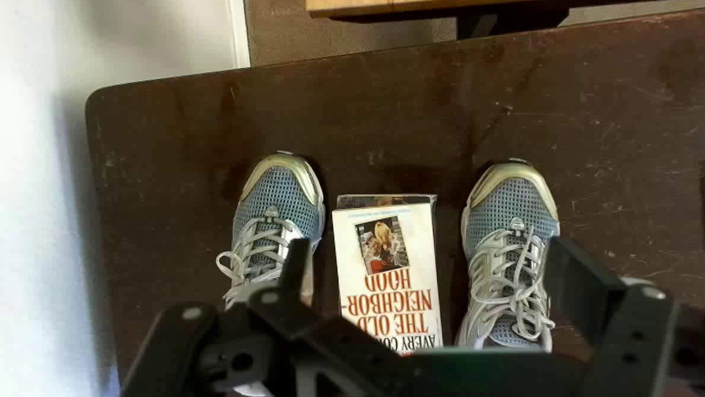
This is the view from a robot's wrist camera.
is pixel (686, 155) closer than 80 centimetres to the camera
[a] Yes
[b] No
[a] Yes
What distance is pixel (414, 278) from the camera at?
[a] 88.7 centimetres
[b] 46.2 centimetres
[b] 46.2 centimetres
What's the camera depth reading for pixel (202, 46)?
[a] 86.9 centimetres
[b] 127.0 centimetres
[a] 86.9 centimetres
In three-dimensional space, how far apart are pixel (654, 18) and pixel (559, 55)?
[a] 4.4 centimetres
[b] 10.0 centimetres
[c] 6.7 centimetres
[b] 10.0 centimetres
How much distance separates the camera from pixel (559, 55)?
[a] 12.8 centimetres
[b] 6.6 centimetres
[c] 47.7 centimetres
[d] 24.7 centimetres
[c] 47.7 centimetres
